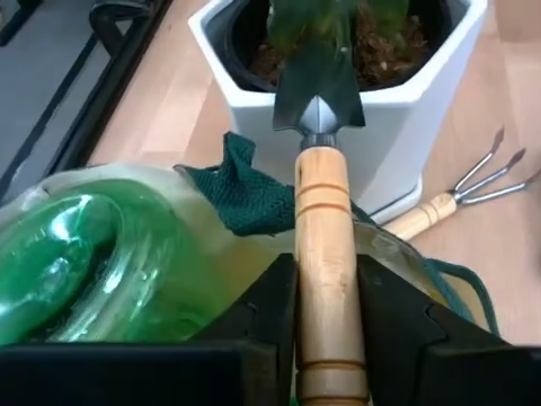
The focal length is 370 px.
Query: How far from the camera would you say the hand fork at (455, 197) is?
(A) 53.1 centimetres
(B) 25.8 centimetres
Result: (B) 25.8 centimetres
Query: Between the trowel at (321, 226) and point (370, 200), which is nearer the lens?
(A) point (370, 200)
(B) the trowel at (321, 226)
Result: (B) the trowel at (321, 226)
Query: quick q: the white hexagonal pot at (420, 84) under 30 centimetres from the cam?
(A) Yes
(B) No
Result: (A) Yes
Query: How far back from point (342, 355) is point (129, 61) along the optical axis?
(A) 15.2 centimetres
(B) 10.2 centimetres
(C) 22.6 centimetres
(D) 33.6 centimetres
Result: (D) 33.6 centimetres
Query: Now find how far the trowel at (321, 226) is from the white hexagonal pot at (420, 84).
(A) 8.7 centimetres
(B) 12.7 centimetres
(C) 18.5 centimetres
(D) 5.9 centimetres
Result: (A) 8.7 centimetres
Query: How far into the scene is point (486, 73), counting from the camera?
(A) 31.8 centimetres
(B) 129.0 centimetres
(C) 64.0 centimetres
(D) 259.8 centimetres
Result: (A) 31.8 centimetres
Query: Give me the range from the camera to point (90, 86).
(A) 286.5 centimetres
(B) 679.1 centimetres
(C) 186.1 centimetres
(D) 441.1 centimetres
Result: (C) 186.1 centimetres
